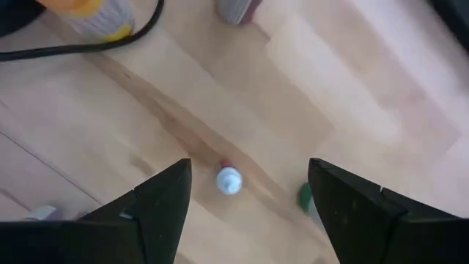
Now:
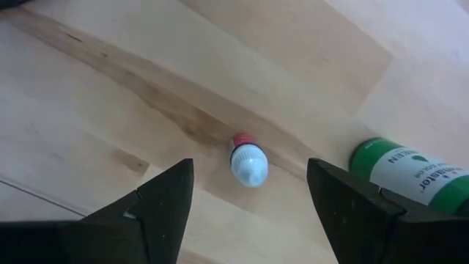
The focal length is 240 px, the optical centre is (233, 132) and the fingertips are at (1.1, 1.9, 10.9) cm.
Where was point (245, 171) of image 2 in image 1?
[226, 181]
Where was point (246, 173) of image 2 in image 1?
[227, 183]
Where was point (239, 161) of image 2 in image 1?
[224, 176]
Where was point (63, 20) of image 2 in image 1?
[125, 65]
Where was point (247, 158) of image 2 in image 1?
[229, 174]
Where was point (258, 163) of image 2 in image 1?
[236, 178]
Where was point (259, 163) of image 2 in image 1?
[236, 179]
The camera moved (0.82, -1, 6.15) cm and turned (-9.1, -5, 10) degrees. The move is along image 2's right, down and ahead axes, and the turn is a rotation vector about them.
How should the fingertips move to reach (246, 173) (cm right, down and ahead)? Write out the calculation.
In image 1: (227, 183)
Lens distortion: small
With the camera's turn undone = (227, 183) rotated by (9.1, 5, -10) degrees = (253, 143)
Parallax in y = 143 − 173 = -30 px
Pixels from centre = 143 − 132 = 11 px
Depth = (focal length × move down − pixels from centre × move ahead) ÷ parallax = (240 × (-1) − 11 × 6.15) ÷ (-30) = (-240 − 67.65) ÷ (-30) = -307.65 ÷ (-30) = 10.3 cm
Right of the camera = (x − centre x) × depth ÷ focal length = (246 − 233) × 10.3 ÷ 240 = 0.6 cm
Down from the camera = (y − centre y) × depth ÷ focal length = (173 − 132) × 10.3 ÷ 240 = 1.8 cm
Offset = (right, down, depth) − fingertips = (0.6, 1.8, 10.3) − (1.1, 1.9, 10.9) = (-0.5, -0.1, -0.6) cm
Is that point where the fingertips would close? yes
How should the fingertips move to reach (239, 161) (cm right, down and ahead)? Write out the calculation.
In image 1: (224, 176)
Lens distortion: small
With the camera's turn undone = (224, 176) rotated by (9.1, 5, -10) degrees = (249, 137)
Parallax in y = 137 − 161 = -24 px
Pixels from centre = 137 − 132 = 5 px
Depth = (focal length × move down − pixels from centre × move ahead) ÷ parallax = (240 × (-1) − 5 × 6.15) ÷ (-24) = (-240 − 30.75) ÷ (-24) = -270.75 ÷ (-24) = 11.3 cm
Right of the camera = (x − centre x) × depth ÷ focal length = (239 − 233) × 11.3 ÷ 240 = 0.3 cm
Down from the camera = (y − centre y) × depth ÷ focal length = (161 − 132) × 11.3 ÷ 240 = 1.4 cm
Offset = (right, down, depth) − fingertips = (0.3, 1.4, 11.3) − (1.1, 1.9, 10.9) = (-0.8, -0.5, 0.4) cm
Is that point where the fingertips would close? maybe
